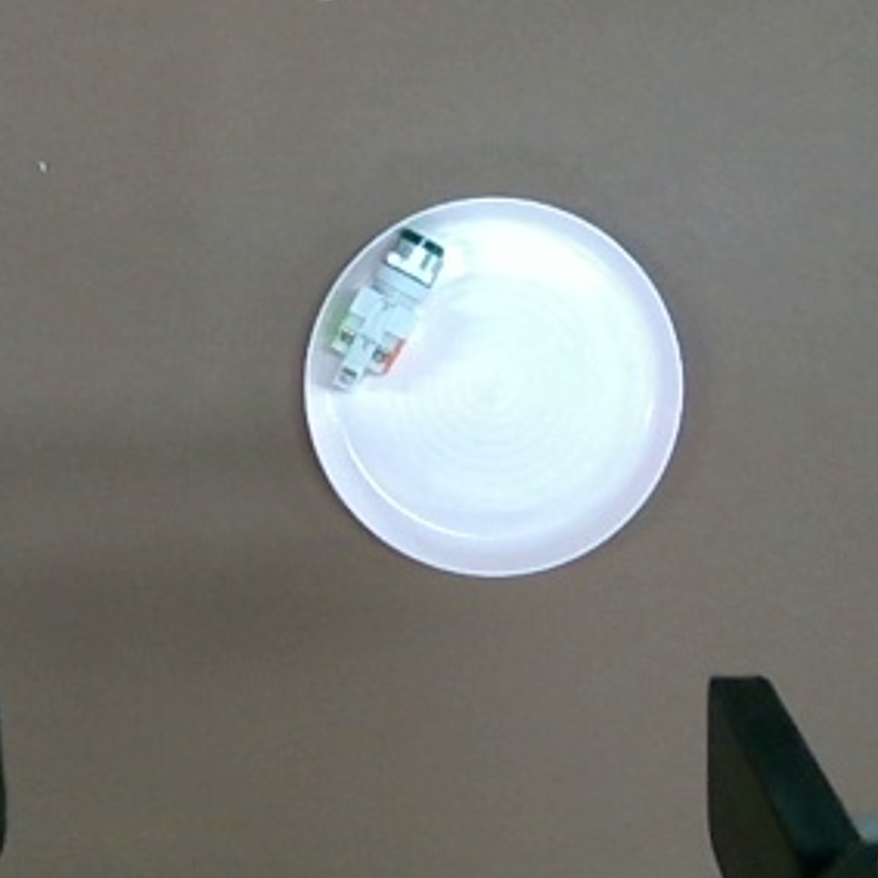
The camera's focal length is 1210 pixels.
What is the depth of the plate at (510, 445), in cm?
59.7
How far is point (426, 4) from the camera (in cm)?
61.0
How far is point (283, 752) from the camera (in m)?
0.60
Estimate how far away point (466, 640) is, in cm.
59.9
